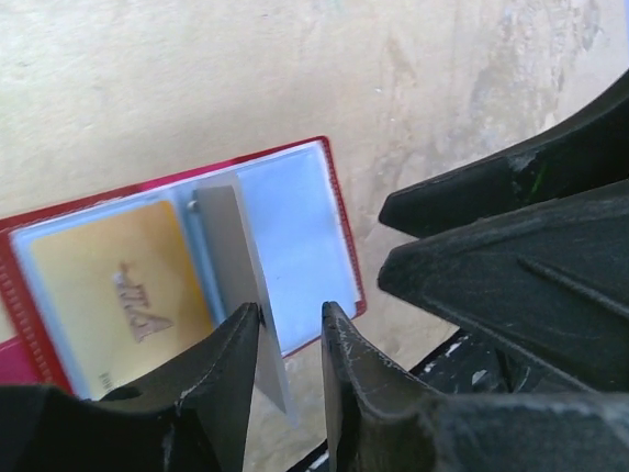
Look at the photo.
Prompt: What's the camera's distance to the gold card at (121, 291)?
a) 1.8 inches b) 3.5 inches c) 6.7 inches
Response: c

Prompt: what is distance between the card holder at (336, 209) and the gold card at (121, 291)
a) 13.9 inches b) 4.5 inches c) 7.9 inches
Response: b

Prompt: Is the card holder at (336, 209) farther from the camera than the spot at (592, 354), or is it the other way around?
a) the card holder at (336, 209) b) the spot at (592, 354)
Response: a

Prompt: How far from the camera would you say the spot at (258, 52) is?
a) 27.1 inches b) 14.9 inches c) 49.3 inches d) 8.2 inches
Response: d

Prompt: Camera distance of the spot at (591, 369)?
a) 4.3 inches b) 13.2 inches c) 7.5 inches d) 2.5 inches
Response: a

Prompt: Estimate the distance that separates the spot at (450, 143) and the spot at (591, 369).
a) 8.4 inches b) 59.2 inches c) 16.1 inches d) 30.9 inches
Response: a

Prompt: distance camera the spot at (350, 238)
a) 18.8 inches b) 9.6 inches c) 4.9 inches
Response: b

